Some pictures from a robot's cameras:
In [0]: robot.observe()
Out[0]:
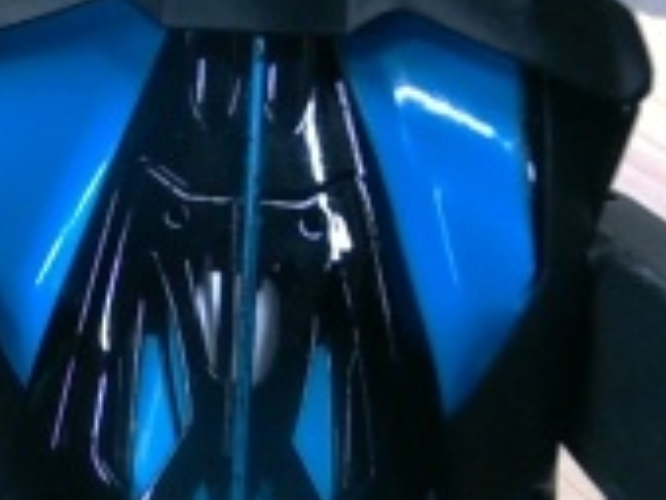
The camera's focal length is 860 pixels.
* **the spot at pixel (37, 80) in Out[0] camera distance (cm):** 7.2
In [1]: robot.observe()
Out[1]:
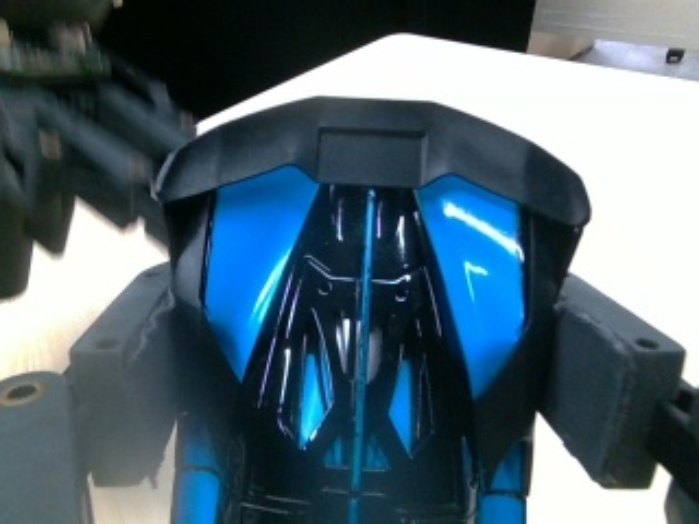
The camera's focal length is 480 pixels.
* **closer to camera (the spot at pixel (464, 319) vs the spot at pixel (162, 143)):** spot at pixel (464, 319)
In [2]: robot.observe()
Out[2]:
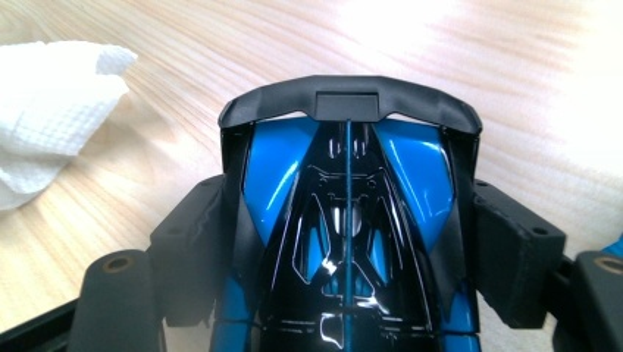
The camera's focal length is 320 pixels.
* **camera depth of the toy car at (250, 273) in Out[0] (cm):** 7.6
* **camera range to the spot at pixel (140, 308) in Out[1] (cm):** 6.8
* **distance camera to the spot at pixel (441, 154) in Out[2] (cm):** 7.6
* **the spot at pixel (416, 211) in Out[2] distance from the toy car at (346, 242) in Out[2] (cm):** 1.8
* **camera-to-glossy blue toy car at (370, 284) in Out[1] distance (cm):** 7.5
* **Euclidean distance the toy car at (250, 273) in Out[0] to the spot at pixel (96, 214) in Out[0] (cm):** 1.4
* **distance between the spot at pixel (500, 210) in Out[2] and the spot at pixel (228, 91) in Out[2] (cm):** 14.4
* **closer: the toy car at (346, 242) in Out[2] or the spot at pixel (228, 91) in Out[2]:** toy car at (346, 242) in Out[2]
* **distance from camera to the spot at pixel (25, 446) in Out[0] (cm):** 7.2
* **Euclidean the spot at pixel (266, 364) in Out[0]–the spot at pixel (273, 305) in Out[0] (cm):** 0.5
